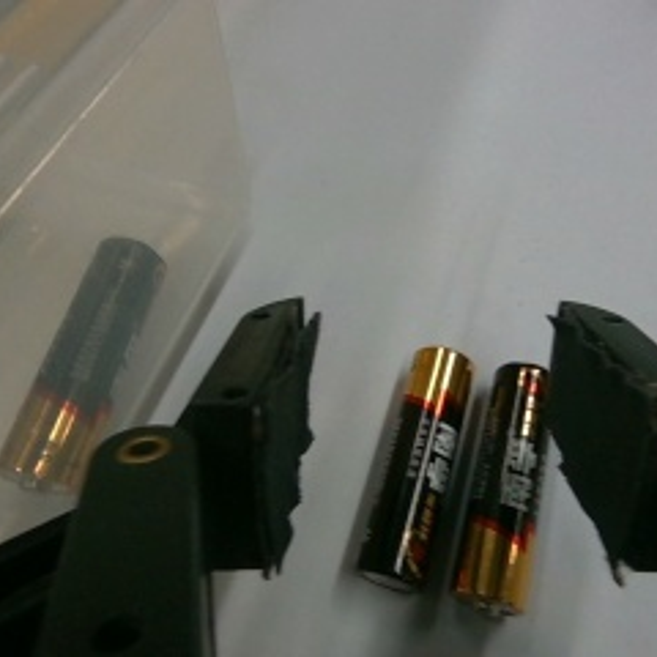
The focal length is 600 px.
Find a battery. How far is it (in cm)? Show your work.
Pixel: (428, 425)
Endpoints: (388, 585), (447, 348)
Span in the image = sqrt((447 - 388)**2 + (585 - 348)**2) = 244 px
True span ~ 5.0 cm
Depth = focal length * true span / span in the image = 600 * 5.0 / 244 = 12.3 cm
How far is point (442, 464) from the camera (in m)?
0.12
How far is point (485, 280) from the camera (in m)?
0.15
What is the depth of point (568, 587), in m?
0.12
